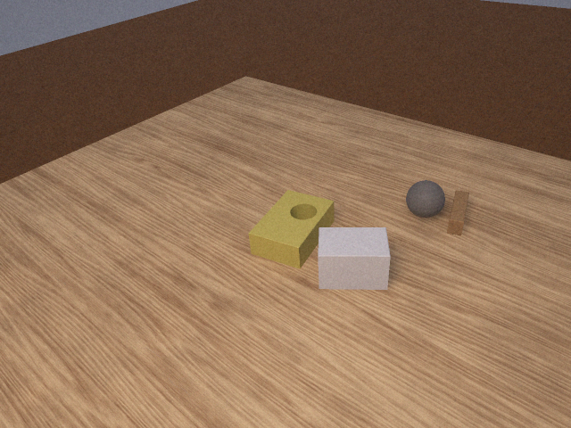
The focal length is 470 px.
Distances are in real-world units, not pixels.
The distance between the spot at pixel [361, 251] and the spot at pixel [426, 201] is 5 inches.
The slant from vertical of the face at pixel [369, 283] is 0°.
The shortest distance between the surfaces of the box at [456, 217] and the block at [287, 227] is 5 inches.
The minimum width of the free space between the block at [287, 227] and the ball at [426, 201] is 3 inches.
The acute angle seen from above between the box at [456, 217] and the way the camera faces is 25°.
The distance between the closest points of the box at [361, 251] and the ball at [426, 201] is 3 inches.
